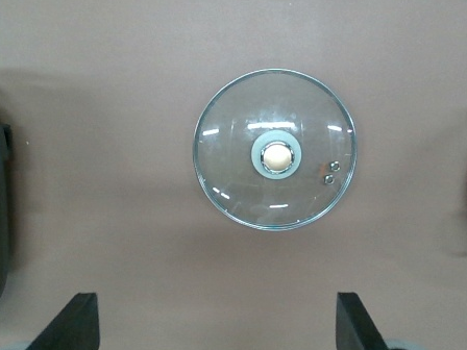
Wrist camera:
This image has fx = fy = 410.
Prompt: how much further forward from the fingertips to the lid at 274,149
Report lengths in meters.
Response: It's 0.41 meters.

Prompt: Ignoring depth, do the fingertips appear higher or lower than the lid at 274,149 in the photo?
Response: The fingertips are lower in the photo.

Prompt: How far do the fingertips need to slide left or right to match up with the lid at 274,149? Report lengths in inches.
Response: Best guess: 2 inches to the right.

